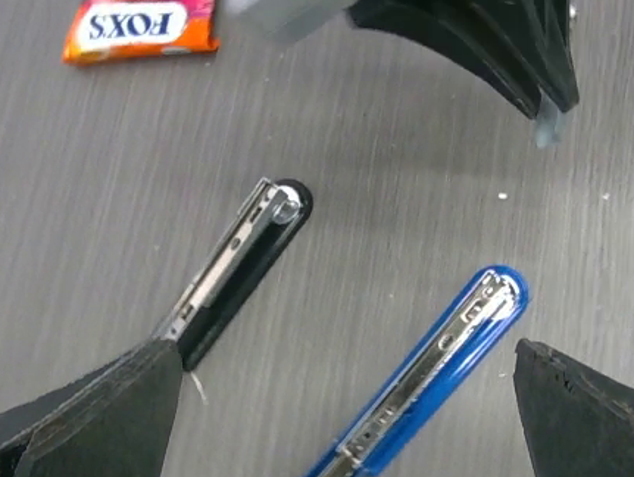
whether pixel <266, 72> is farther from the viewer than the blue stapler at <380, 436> Yes.
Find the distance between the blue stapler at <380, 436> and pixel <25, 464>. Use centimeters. It comes to 26.4 cm.
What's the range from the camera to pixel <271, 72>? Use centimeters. Pixel <271, 72> sits about 45.9 cm away.
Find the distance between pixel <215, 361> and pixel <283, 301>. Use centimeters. That's roughly 6.2 cm.
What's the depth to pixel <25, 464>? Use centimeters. It's about 7.9 cm away.
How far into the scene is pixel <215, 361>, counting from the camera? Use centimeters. Pixel <215, 361> sits about 39.6 cm away.
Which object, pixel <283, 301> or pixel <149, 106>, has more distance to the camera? Pixel <149, 106> is deeper.
